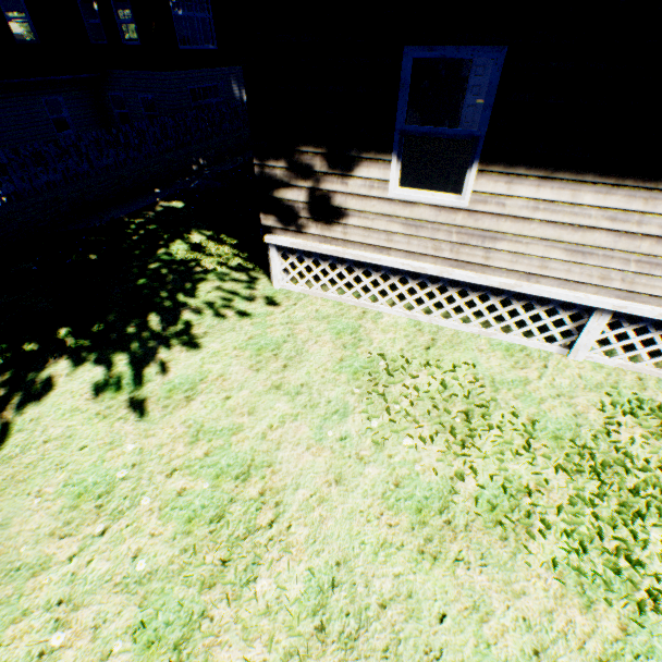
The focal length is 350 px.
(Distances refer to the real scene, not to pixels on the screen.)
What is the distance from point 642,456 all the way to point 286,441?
4.02 metres

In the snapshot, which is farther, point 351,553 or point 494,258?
point 494,258

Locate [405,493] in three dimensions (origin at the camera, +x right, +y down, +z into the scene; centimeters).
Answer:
(77, 167, 360)

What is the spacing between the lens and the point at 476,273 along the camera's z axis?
16.0 ft

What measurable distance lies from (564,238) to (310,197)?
3.39 m

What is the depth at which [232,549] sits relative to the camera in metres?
3.20

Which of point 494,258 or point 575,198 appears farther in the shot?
point 494,258

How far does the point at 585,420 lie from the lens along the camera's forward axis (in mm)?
4297

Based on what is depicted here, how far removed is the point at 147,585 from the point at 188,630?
537 mm

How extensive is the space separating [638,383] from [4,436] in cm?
806

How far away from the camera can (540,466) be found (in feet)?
12.6

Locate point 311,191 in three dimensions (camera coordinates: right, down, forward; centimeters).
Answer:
(-28, -206, 510)

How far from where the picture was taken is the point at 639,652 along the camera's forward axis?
2677mm

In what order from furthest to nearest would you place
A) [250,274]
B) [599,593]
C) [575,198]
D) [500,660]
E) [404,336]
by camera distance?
[250,274]
[404,336]
[575,198]
[599,593]
[500,660]

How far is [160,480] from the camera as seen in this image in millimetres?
3690

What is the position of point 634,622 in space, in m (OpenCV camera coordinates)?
(2.43, 2.33, 2.82)

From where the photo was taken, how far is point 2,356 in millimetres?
5050

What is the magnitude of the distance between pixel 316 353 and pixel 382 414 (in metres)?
1.40

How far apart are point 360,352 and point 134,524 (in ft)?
11.0

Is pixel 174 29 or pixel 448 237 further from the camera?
pixel 174 29

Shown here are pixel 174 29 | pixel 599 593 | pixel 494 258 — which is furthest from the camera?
pixel 174 29

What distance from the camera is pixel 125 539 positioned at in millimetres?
3258

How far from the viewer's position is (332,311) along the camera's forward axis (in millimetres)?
5993
